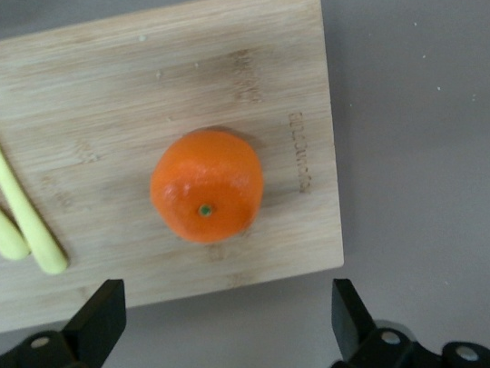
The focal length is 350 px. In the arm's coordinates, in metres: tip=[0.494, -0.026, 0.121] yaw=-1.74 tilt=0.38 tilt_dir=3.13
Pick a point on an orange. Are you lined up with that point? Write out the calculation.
Orange: pixel (207, 177)
Spot straight below the gripper: (228, 212)
Error right in the picture: about -0.011 m
Error up in the picture: about 0.024 m
Picture right, in the arm's axes = (cos(yaw), sin(yaw)) = (cos(-1.74), sin(-1.74)) = (-0.168, -0.986)
Picture up, in the arm's axes = (-sin(yaw), cos(yaw)) = (0.986, -0.168)
Move = error right * picture right + error up * picture up = -0.011 * (-0.168, -0.986) + 0.024 * (0.986, -0.168) = (0.026, 0.007) m
Goal = tip + move = (0.494, -0.026) + (0.026, 0.007) = (0.520, -0.019) m
Distance to move = sqrt(0.026^2 + 0.007^2) = 0.027 m
Lined up (within 0.02 m)? 0.027 >= 0.02, so no
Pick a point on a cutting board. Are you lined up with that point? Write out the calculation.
Cutting board: pixel (86, 102)
Spot straight below the gripper: (228, 212)
Error right in the picture: about -0.092 m
Error up in the picture: about 0.056 m
Picture right, in the arm's axes = (cos(yaw), sin(yaw)) = (cos(-1.74), sin(-1.74)) = (-0.168, -0.986)
Picture up, in the arm's axes = (-sin(yaw), cos(yaw)) = (0.986, -0.168)
Move = error right * picture right + error up * picture up = -0.092 * (-0.168, -0.986) + 0.056 * (0.986, -0.168) = (0.071, 0.081) m
Goal = tip + move = (0.494, -0.026) + (0.071, 0.081) = (0.565, 0.055) m
Distance to move = sqrt(0.071^2 + 0.081^2) = 0.108 m
Lined up (within 0.02 m)? 0.108 >= 0.02, so no
